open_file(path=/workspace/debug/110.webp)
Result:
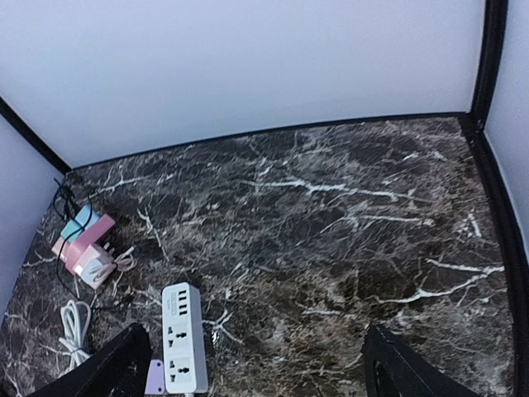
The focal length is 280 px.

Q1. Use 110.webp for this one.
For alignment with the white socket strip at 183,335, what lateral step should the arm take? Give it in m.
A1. Left by 0.099 m

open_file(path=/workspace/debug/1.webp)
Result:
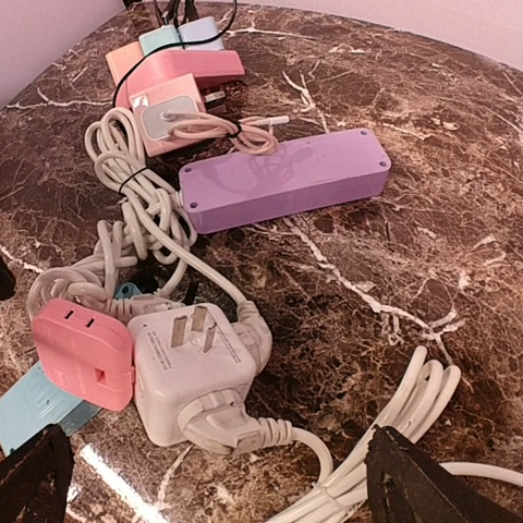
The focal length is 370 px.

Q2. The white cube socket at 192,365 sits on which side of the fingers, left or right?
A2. Left

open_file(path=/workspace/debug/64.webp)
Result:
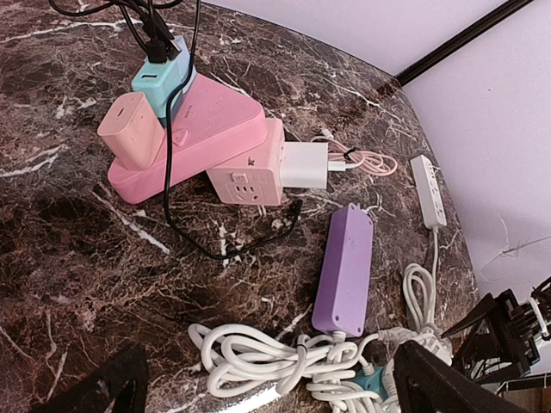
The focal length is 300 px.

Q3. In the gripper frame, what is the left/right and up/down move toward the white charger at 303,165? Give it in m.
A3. Right by 0.027 m / up by 0.017 m

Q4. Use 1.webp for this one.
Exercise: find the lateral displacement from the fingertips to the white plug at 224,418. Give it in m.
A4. Right by 0.002 m

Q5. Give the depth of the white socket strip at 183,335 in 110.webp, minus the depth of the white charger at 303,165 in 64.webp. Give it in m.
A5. 0.088 m

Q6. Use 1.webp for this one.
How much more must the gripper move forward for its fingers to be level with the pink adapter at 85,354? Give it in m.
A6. 0.077 m

